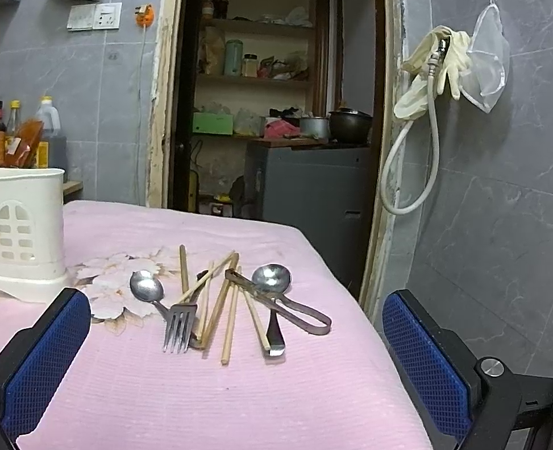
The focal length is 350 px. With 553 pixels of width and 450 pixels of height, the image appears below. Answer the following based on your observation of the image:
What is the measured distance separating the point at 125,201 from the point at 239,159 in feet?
4.43

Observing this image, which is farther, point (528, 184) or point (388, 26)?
point (388, 26)

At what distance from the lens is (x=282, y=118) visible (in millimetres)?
2132

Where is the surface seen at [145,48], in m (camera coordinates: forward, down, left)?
(0.854, -0.500, 0.367)

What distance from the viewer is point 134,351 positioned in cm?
25.3

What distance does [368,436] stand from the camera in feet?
0.62

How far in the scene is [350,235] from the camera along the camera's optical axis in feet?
4.94

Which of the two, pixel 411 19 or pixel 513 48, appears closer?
pixel 513 48

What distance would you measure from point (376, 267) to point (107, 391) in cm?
103.8

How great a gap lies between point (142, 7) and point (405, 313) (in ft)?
3.40

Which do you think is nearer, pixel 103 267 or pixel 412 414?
pixel 412 414

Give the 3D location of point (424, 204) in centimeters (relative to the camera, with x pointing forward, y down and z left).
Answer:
(105.7, -5.6, -48.0)

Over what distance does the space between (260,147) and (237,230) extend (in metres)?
0.91

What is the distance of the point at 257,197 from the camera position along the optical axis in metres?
1.50

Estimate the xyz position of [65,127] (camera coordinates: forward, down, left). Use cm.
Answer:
(86.7, -28.1, 62.1)

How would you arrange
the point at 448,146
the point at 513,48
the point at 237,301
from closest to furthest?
the point at 237,301 < the point at 513,48 < the point at 448,146

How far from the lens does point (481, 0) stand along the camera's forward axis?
664 millimetres

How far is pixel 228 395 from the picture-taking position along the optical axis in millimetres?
223

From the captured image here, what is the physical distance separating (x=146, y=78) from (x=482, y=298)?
1.07 m

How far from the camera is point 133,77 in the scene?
2.859 feet

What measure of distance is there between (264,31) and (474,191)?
1865mm

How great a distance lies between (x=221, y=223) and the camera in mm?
638

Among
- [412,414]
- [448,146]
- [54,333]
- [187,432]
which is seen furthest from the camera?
[448,146]
